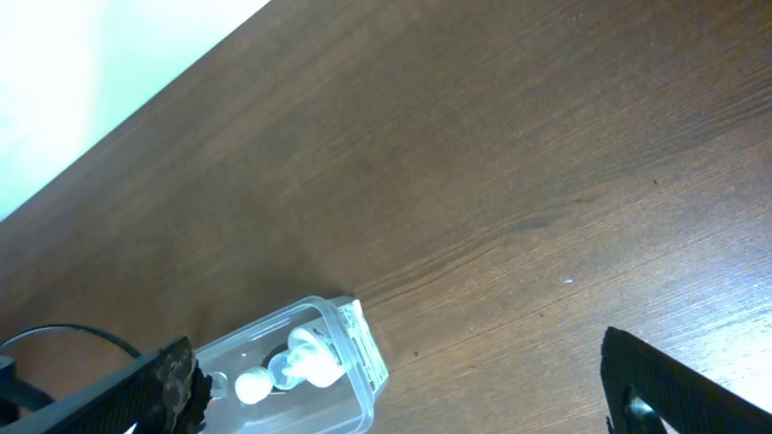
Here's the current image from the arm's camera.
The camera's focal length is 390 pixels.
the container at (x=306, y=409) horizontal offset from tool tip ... left: 9.4cm
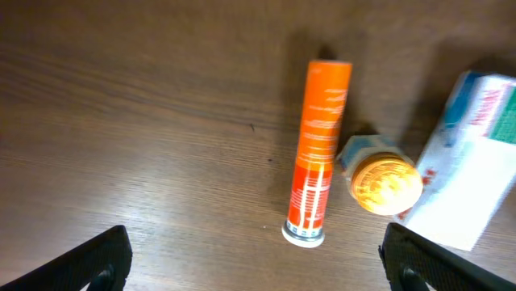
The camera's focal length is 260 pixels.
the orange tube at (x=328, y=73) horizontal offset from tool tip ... right: 4.2cm
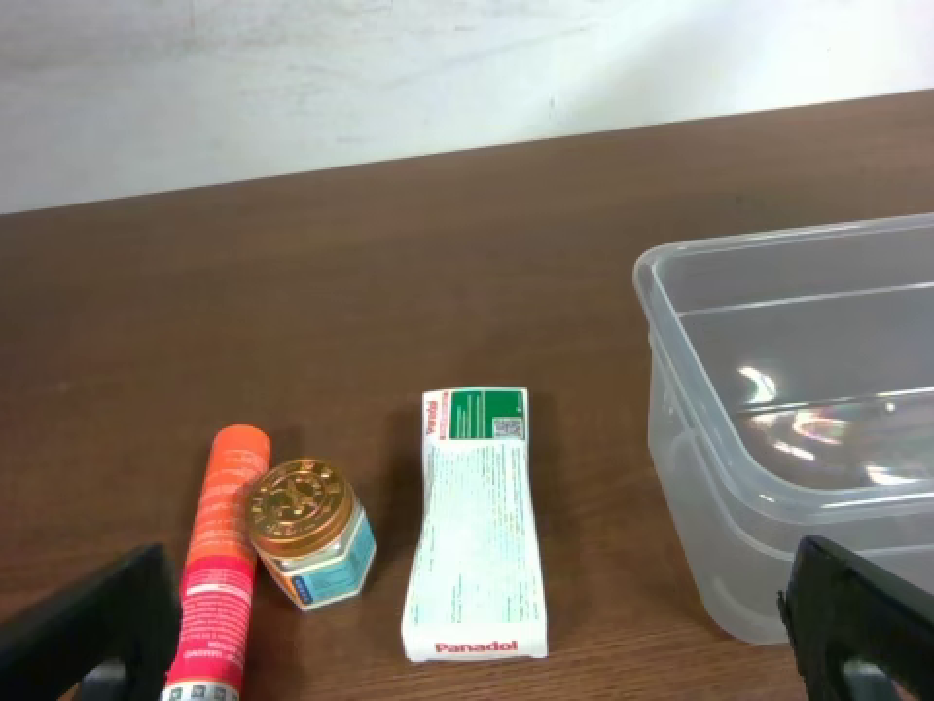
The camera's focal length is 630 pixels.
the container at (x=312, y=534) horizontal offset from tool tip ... left: 6.4cm
